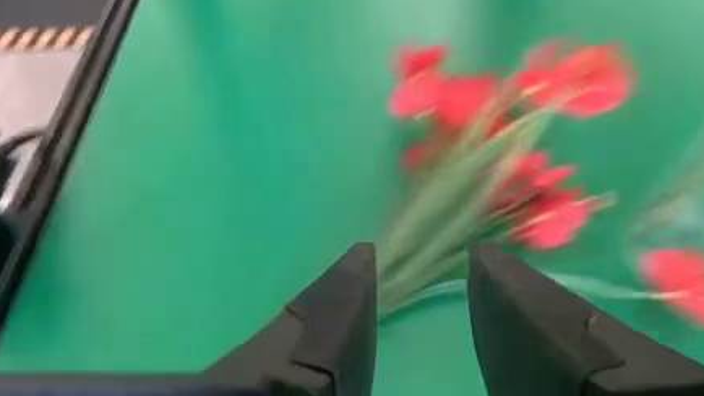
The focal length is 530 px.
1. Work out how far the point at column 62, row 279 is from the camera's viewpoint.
Approx. 27.5 centimeters
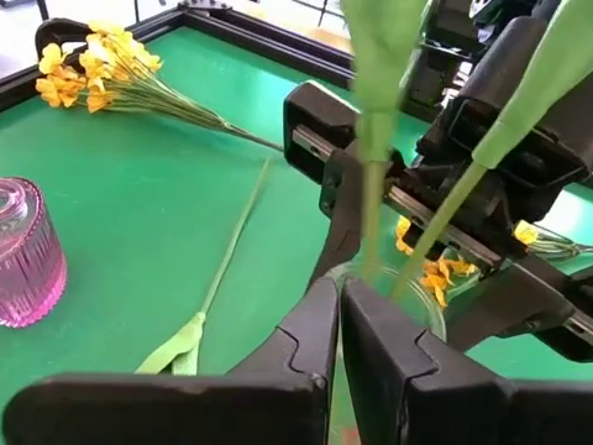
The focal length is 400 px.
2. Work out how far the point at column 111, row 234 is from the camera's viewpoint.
Approx. 31.6 centimeters
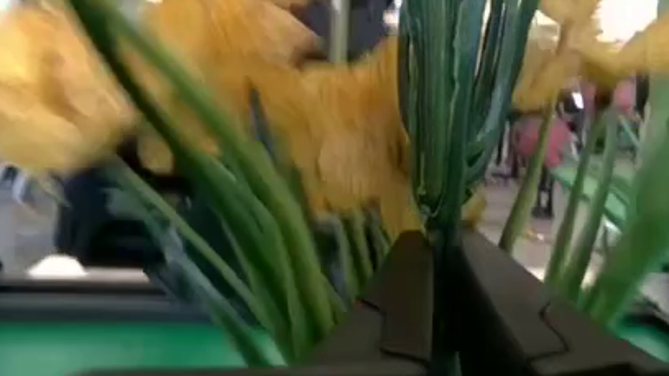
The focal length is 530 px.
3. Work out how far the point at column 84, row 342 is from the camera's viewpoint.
Approx. 51.6 centimeters
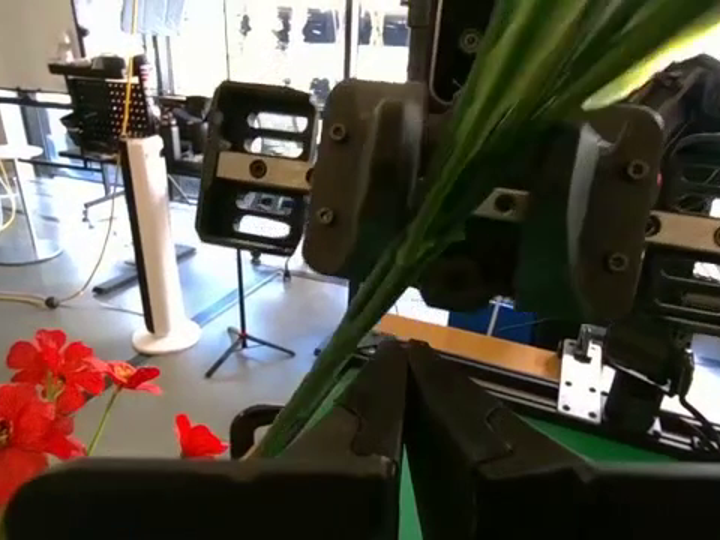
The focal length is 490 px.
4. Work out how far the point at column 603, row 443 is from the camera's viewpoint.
Approx. 57.5 centimeters
